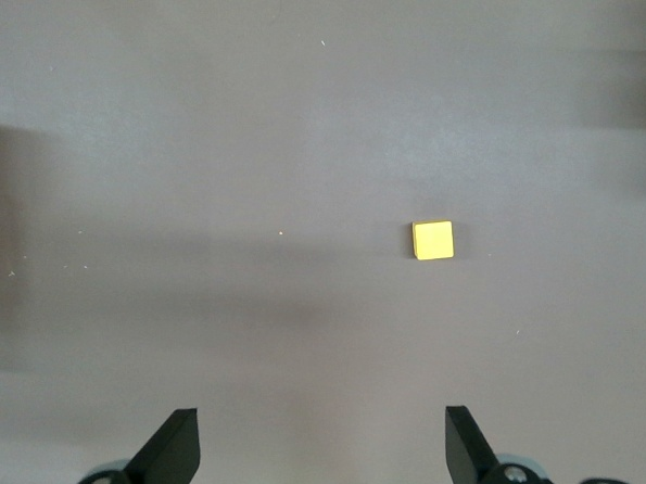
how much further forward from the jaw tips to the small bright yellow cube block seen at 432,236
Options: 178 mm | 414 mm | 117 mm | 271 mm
414 mm

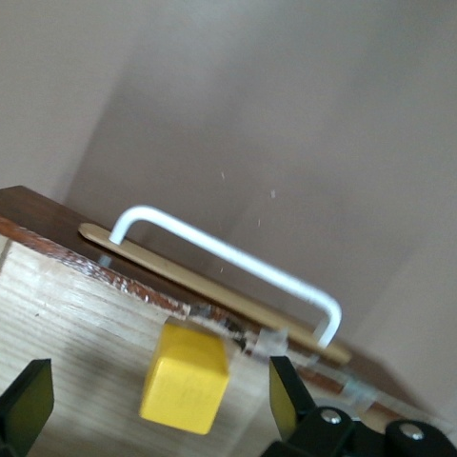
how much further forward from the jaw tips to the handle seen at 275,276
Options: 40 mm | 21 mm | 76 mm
76 mm

